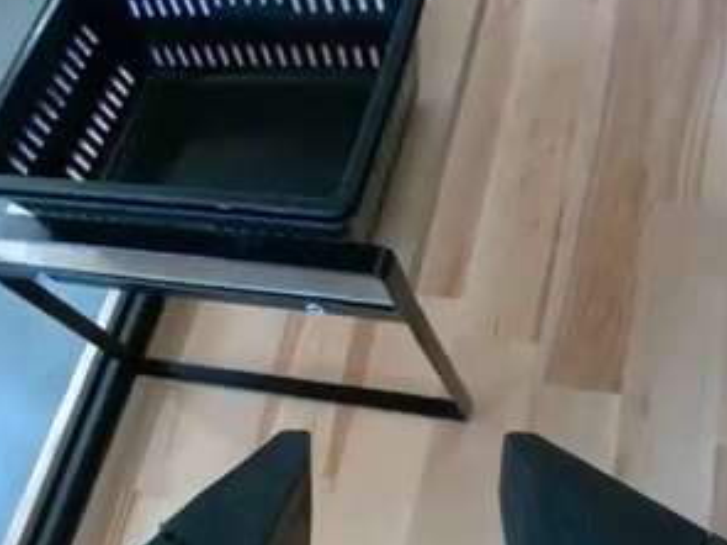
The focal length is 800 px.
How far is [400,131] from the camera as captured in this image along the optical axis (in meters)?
0.305

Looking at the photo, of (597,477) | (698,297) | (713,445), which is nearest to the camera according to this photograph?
(597,477)

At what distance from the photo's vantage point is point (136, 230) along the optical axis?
0.958 ft

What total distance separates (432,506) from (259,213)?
8.17 inches

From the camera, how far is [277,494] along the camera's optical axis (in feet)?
0.267

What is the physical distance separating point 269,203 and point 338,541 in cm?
21.8

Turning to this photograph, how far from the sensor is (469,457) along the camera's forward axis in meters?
0.400

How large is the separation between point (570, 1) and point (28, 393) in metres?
1.436

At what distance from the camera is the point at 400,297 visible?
0.917ft

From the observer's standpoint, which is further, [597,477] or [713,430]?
[713,430]

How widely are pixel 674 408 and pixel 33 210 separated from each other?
0.302 meters

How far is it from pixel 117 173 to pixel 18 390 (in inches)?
57.66

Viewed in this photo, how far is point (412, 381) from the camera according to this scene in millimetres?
430

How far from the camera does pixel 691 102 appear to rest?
476 mm

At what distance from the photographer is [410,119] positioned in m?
0.321

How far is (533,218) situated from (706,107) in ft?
0.394

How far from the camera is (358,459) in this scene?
0.414 meters

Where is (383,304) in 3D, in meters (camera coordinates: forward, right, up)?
(0.288, 0.007, -0.012)

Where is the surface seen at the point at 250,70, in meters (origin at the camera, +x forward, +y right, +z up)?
(0.348, -0.049, 0.086)

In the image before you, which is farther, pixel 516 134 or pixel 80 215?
pixel 516 134

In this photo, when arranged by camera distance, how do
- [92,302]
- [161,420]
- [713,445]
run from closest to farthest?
[713,445]
[161,420]
[92,302]

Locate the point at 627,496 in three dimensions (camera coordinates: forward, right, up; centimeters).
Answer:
(8.3, 2.8, -2.4)

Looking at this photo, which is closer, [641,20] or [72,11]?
[72,11]
